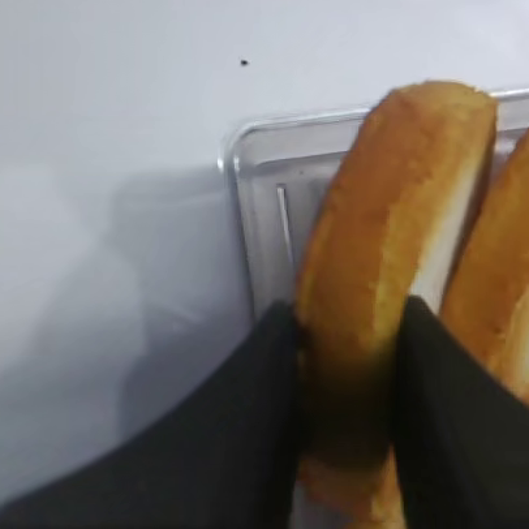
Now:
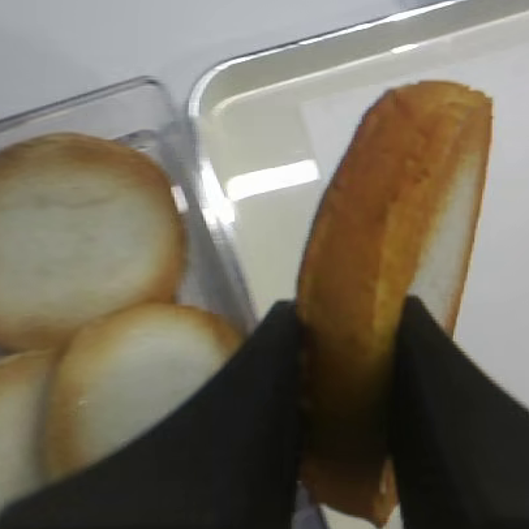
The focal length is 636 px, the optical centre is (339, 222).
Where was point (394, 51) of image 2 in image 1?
out of view
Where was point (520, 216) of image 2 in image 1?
out of view
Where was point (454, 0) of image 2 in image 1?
out of view
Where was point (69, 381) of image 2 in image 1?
out of view
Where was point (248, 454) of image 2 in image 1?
on the gripper
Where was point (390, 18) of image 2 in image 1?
out of view
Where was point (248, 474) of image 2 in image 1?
on the gripper
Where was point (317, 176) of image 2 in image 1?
out of view
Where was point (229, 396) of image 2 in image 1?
on the gripper
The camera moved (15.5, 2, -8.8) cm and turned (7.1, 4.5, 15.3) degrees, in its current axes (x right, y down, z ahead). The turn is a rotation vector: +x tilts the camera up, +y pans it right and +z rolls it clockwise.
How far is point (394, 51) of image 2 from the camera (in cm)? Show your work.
Same point in image 1: out of view, so can't triangulate
Depth ≈ 35.5 cm
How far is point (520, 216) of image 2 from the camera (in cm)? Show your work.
Same point in image 1: out of view, so can't triangulate
Depth ≈ 35.5 cm
